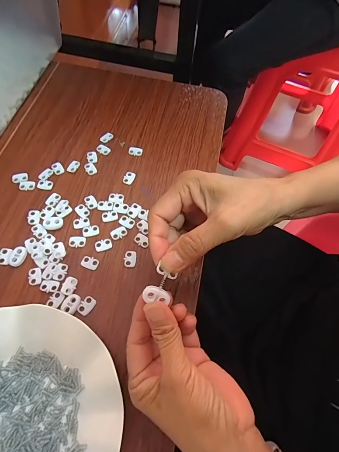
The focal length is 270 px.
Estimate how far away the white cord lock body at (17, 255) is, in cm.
29.9
